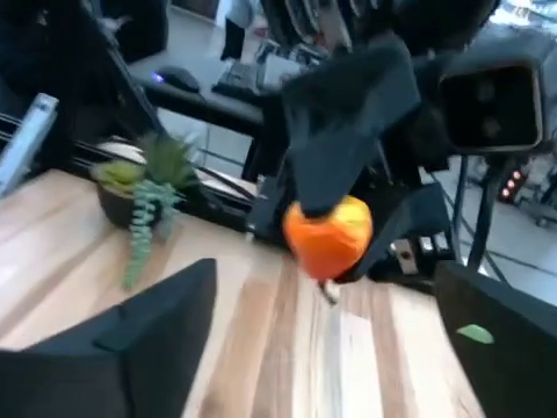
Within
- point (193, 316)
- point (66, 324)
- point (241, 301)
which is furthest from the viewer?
point (241, 301)

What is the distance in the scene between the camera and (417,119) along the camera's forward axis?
0.188 metres

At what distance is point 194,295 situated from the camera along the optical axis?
89mm

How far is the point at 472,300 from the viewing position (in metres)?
0.085

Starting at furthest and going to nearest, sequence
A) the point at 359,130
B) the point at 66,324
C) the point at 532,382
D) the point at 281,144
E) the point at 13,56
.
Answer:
the point at 281,144 > the point at 13,56 > the point at 66,324 > the point at 359,130 > the point at 532,382

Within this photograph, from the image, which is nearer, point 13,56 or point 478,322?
point 478,322

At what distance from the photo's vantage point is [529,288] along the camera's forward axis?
2.832m

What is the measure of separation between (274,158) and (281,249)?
0.429 m

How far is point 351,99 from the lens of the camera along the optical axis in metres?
0.158

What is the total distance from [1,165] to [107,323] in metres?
0.535

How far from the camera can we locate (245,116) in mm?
940

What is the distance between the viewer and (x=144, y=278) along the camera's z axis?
1.435 feet

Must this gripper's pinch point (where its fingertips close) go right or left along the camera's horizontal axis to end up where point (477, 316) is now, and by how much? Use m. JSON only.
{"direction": "right", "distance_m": 0.031}

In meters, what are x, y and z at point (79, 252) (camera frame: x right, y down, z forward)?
(-0.228, 0.050, 0.441)

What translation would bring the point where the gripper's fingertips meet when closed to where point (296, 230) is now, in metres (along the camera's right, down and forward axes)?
(-0.008, -0.012, 0.022)

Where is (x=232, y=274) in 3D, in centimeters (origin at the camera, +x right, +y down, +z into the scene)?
(-5.9, 8.5, 49.0)

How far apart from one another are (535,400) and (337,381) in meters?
0.355

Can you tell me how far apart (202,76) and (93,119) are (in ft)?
1.655

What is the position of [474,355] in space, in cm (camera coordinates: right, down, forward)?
(4.6, 3.4, 8.6)

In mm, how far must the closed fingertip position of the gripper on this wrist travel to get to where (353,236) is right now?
24

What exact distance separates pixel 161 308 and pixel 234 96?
3.274 ft

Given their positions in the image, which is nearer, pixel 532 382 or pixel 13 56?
pixel 532 382

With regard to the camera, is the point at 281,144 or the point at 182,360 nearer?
the point at 182,360

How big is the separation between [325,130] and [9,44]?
1.992 feet

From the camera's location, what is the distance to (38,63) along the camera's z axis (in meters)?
0.554

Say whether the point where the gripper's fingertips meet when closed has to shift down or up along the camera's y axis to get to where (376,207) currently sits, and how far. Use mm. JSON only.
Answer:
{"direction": "up", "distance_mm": 20}

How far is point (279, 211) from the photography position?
59.8 cm
